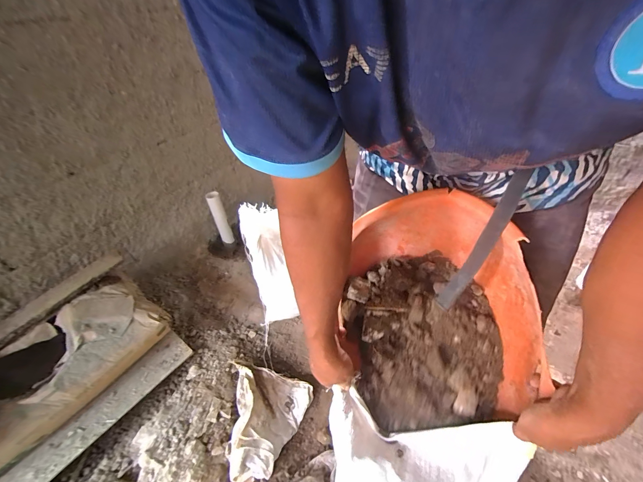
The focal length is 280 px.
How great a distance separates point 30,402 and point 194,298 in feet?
1.81

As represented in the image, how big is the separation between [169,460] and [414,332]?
0.70m

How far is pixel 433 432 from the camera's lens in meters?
0.49

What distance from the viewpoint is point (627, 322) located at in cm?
23.6

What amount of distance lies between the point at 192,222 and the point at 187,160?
0.934 feet

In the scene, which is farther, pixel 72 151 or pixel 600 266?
pixel 72 151

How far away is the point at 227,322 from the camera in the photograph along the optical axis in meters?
1.10

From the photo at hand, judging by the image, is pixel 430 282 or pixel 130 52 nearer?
pixel 430 282

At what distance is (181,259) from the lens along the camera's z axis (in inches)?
51.40

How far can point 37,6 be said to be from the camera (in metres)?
0.65

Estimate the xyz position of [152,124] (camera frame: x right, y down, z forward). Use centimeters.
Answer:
(-61.4, -42.2, 101.1)

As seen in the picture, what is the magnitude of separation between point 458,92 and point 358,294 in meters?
0.40

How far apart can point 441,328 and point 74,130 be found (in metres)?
1.11

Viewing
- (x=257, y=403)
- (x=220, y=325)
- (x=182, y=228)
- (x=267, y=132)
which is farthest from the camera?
(x=182, y=228)

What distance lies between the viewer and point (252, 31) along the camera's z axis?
0.19 m

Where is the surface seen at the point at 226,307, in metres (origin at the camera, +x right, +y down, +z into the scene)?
(-0.404, 0.280, 1.182)

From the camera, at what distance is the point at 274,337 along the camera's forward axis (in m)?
1.04

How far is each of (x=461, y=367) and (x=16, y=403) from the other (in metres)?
1.05

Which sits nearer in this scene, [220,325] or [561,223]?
[561,223]

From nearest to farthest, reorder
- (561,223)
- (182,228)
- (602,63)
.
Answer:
(602,63), (561,223), (182,228)

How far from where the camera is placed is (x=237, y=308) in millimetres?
1173

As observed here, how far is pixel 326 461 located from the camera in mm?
750

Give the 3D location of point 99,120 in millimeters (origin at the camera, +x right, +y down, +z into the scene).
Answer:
(-697, -377, 874)
